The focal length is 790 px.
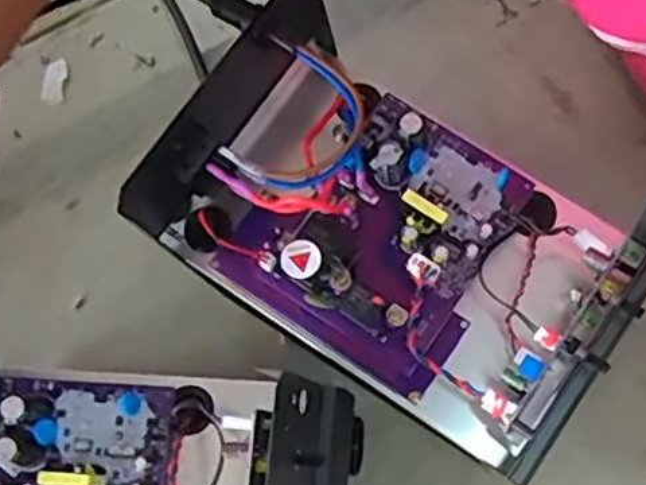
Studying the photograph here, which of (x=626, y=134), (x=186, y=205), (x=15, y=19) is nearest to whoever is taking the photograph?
(x=15, y=19)

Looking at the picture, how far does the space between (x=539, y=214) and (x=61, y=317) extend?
1.162ft

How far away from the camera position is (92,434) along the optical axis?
42.3cm

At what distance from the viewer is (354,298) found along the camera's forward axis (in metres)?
0.41

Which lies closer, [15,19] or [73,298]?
[15,19]

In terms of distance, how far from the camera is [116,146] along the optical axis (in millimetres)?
612

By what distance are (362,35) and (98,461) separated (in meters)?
0.36

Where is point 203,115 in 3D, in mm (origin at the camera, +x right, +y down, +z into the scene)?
(-58, -63, 418)

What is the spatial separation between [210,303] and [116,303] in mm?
66

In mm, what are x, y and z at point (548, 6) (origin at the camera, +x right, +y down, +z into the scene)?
(173, -181, 603)

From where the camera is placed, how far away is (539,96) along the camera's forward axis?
585 mm

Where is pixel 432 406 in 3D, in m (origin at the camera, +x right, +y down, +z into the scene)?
(0.059, 0.088, 0.418)

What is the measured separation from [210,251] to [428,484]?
8.62 inches

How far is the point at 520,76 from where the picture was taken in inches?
23.38

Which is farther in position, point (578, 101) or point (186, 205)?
point (578, 101)

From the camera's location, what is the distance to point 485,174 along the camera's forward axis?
43.1 cm

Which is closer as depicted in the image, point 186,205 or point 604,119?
point 186,205

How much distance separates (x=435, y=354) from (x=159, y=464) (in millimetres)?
152

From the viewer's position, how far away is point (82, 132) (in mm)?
627

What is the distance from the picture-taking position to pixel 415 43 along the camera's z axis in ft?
2.03

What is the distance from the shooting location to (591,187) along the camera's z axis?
57.3cm

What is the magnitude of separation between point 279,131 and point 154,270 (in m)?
0.16

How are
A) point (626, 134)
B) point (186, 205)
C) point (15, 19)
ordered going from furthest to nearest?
point (626, 134), point (186, 205), point (15, 19)
